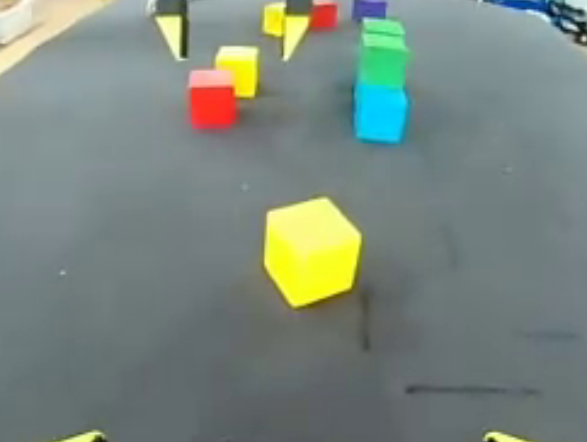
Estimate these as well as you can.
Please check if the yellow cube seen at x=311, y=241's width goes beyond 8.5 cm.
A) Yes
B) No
B
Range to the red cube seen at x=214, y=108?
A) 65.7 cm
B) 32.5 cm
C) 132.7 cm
B
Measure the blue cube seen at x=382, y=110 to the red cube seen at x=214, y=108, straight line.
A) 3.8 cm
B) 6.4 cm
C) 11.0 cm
C
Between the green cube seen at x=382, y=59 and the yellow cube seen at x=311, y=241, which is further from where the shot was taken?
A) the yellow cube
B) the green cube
B
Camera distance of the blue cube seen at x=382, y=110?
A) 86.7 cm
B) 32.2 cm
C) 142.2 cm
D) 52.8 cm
B
